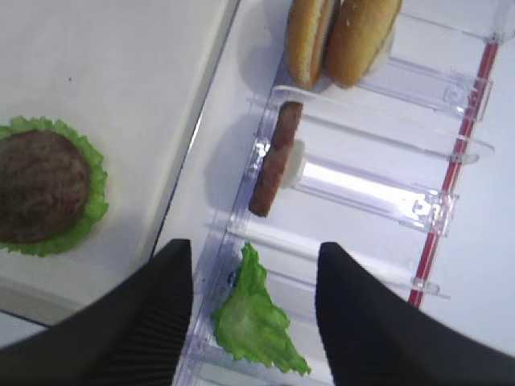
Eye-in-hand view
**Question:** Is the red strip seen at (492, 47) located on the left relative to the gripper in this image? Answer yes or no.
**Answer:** no

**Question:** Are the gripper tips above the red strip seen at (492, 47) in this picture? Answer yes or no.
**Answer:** no

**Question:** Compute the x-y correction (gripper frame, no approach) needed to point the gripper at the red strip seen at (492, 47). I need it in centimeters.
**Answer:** right by 21.0 centimeters, up by 4.9 centimeters

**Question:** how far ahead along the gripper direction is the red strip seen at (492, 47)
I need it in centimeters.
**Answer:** 26.5 centimeters

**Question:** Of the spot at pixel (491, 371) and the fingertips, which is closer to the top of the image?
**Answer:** the fingertips

